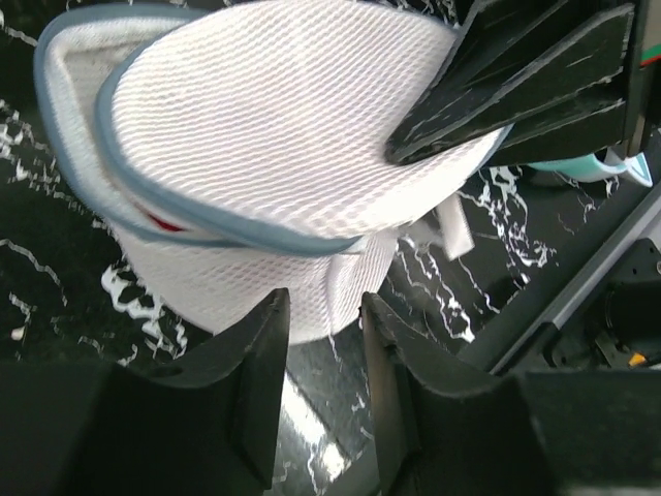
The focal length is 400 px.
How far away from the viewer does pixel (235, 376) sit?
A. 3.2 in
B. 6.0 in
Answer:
A
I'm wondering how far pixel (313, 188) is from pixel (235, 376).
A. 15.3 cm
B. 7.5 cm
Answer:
B
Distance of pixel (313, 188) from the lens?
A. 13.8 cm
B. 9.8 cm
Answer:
A
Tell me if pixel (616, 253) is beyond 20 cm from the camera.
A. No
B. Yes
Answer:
B
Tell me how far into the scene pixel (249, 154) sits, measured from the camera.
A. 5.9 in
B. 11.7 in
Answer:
A
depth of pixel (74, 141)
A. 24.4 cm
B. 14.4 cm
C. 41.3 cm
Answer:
B
